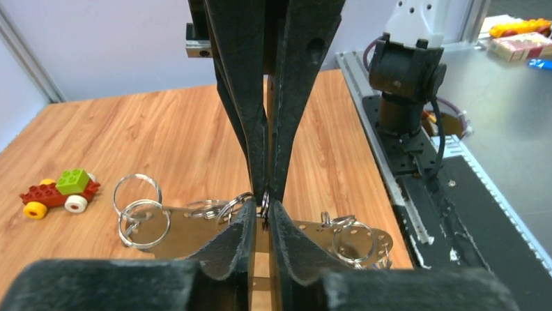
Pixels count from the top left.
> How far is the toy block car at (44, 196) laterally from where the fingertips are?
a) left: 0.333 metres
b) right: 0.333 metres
a)
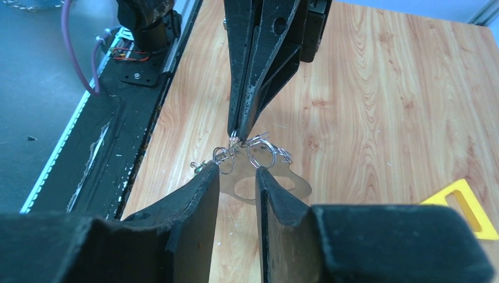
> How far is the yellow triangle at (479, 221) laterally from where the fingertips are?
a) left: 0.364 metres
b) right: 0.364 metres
b)
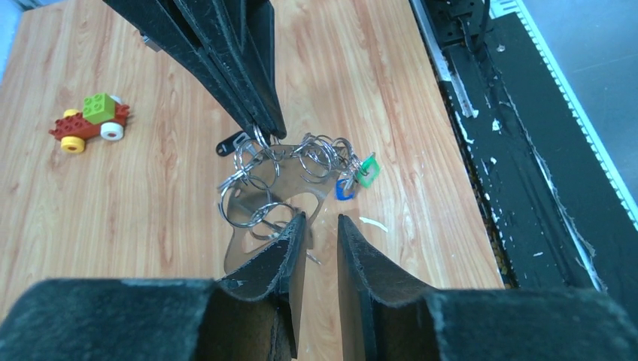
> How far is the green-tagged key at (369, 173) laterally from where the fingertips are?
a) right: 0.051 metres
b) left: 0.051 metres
a)
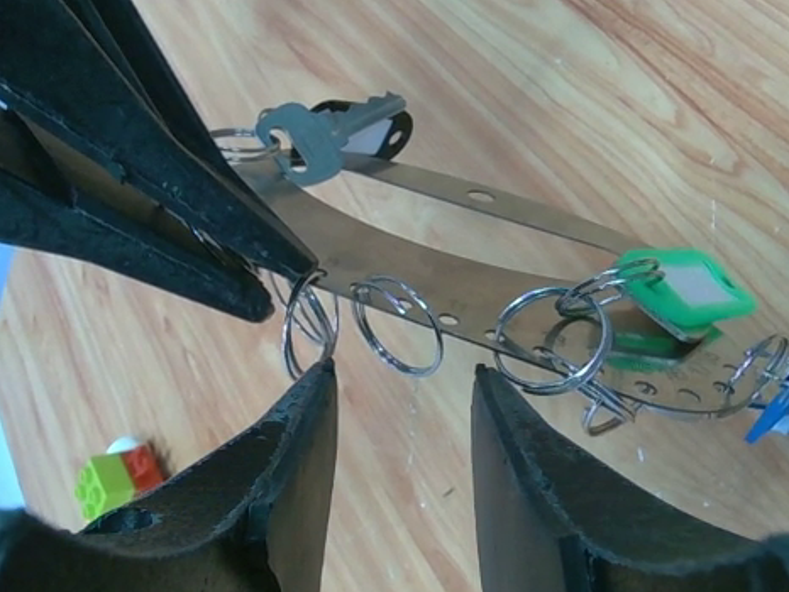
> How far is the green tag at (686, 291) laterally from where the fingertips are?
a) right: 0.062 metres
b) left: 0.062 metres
a)
